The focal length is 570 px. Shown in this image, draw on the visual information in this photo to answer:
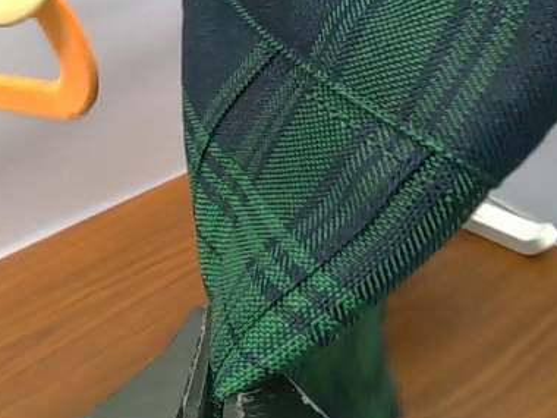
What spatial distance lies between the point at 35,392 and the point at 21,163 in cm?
26.3

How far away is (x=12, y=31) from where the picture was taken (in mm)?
570

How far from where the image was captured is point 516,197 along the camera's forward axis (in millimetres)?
693

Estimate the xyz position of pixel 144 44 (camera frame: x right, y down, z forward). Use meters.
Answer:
(-0.154, -0.188, 0.656)

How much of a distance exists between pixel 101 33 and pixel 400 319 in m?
0.435

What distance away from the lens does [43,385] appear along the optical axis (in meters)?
0.506

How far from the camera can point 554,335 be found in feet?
1.655

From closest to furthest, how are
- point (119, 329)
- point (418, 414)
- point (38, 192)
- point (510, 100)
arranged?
point (510, 100) < point (418, 414) < point (119, 329) < point (38, 192)

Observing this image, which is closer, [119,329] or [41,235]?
[119,329]

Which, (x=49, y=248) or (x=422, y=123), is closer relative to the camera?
(x=422, y=123)

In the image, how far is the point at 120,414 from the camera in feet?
0.264

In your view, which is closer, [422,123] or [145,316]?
[422,123]

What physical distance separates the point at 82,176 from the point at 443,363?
45.7 cm

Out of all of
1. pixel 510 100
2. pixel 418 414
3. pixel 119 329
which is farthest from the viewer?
pixel 119 329

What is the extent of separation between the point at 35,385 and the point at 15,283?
0.497 feet

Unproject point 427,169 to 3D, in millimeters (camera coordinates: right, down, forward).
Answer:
(21, -5, 81)

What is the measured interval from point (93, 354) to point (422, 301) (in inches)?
12.54

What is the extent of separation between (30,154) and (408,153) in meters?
0.630

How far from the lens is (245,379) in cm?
9.3

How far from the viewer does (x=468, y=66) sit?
7.8 cm

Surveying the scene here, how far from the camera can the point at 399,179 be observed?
84mm

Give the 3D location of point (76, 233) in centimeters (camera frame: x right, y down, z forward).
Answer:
(-24.2, 3.0, 67.6)

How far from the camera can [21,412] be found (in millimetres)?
484
